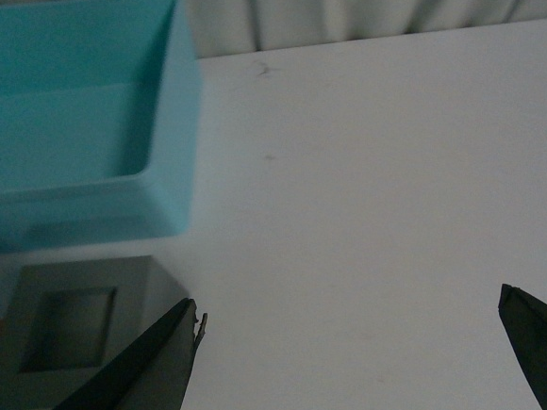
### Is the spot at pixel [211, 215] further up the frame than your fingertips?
Yes.

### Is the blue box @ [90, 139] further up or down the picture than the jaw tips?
Up.

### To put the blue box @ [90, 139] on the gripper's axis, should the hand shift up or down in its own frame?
Down.

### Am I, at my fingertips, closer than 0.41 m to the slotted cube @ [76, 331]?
yes

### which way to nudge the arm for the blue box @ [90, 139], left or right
left

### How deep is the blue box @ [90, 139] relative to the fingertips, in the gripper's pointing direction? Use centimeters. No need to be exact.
34 cm forward.

